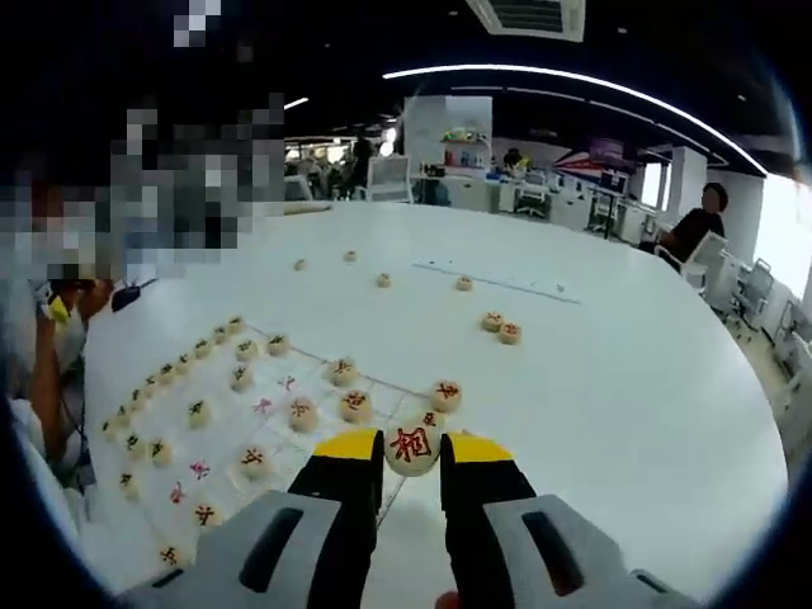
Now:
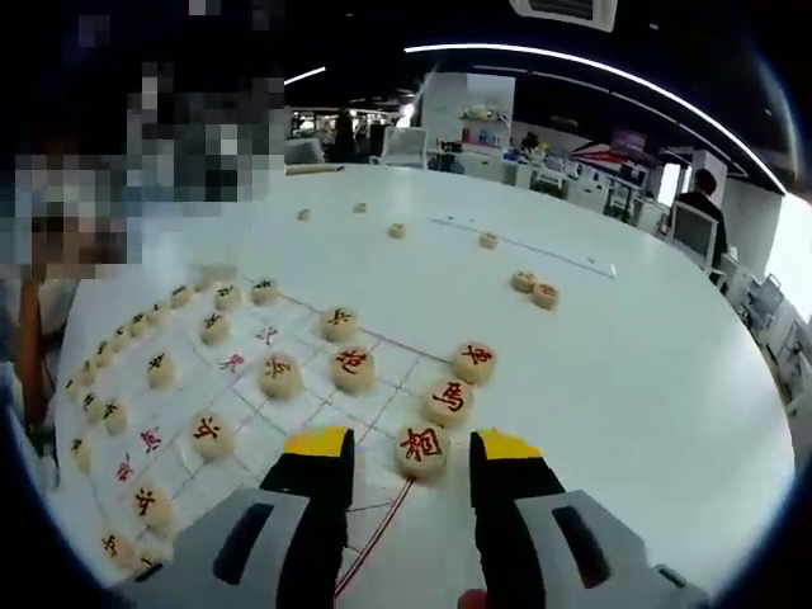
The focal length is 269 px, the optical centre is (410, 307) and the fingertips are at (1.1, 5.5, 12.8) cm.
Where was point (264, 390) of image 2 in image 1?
[291, 425]
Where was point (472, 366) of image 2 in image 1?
[443, 399]
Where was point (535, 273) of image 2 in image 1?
[502, 314]
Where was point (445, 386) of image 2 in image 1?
[424, 415]
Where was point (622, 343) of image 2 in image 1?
[580, 368]
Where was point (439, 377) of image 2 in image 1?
[419, 409]
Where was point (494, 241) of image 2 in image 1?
[468, 284]
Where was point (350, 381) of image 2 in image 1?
[355, 415]
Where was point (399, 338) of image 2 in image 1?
[388, 379]
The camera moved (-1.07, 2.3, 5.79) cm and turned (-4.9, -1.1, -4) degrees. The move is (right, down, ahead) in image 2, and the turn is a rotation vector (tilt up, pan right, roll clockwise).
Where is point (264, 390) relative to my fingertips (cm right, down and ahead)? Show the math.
Same point in image 1: (291, 425)
Lens distortion: too large to triangulate
Depth ≈ 14.0 cm
Right of the camera ≈ -8.8 cm
Down from the camera ≈ 5.0 cm
From the fingertips = (right, down, depth) - fingertips = (-8.8, 5.0, 14.0) - (1.1, 5.5, 12.8) = (-9.9, -0.5, 1.2) cm
Between the fingers? no
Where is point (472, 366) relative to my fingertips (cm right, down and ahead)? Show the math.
Same point in image 1: (443, 399)
Lens distortion: small
Corrected for the turn = (443, 399) rotated by (4.9, 1.1, 4) degrees = (442, 376)
Disparity in x = 442 - 472 = -30 px
Pixels from centre = 442 - 410 = 32 px
Depth = (focal length * move right - pixels from centre * move ahead) / disparity = (269 * (-1.07) - 32 * 5.79) / (-30) = (-287.83 - 185.28) / (-30) = -473.11 / (-30) = 15.8 cm
Right of the camera ≈ 3.8 cm
Down from the camera ≈ 3.5 cm
From the fingertips = (right, down, depth) - fingertips = (3.8, 3.5, 15.8) - (1.1, 5.5, 12.8) = (2.7, -2.0, 3.0) cm
Between the fingers? no
